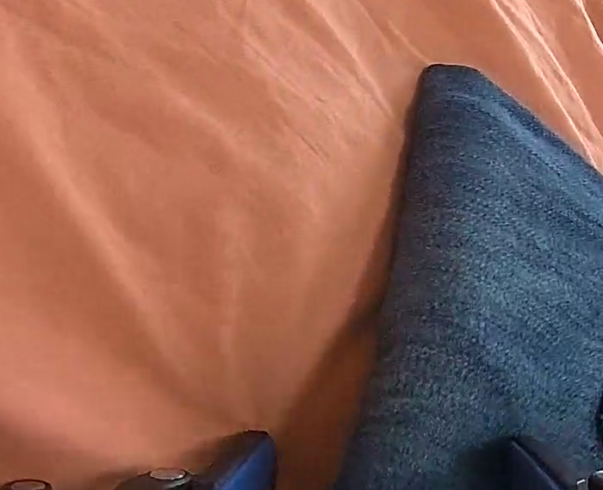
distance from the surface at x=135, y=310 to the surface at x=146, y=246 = 12 mm
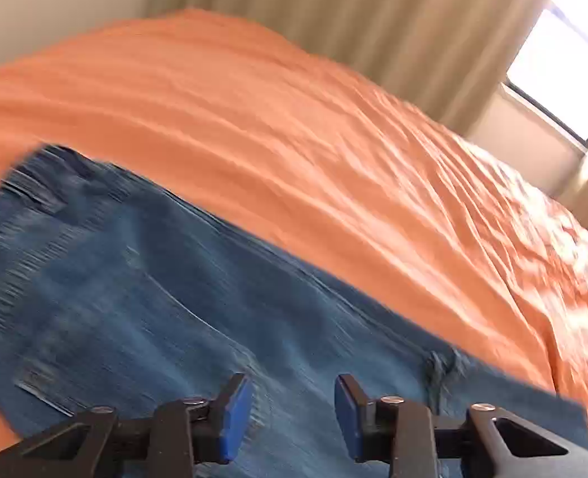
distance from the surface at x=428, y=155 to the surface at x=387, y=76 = 905 mm
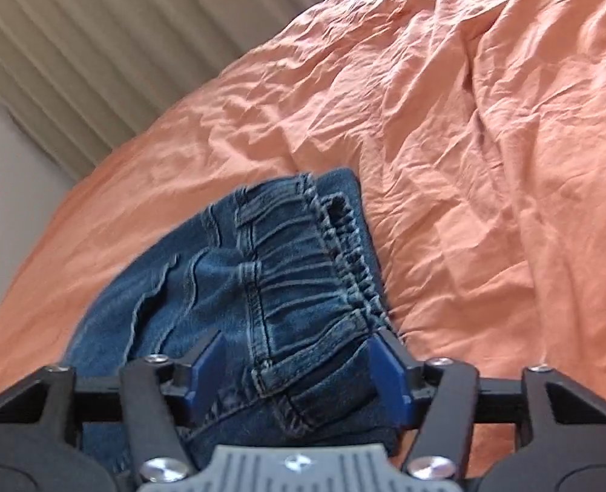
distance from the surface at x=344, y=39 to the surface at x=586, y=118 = 451 mm
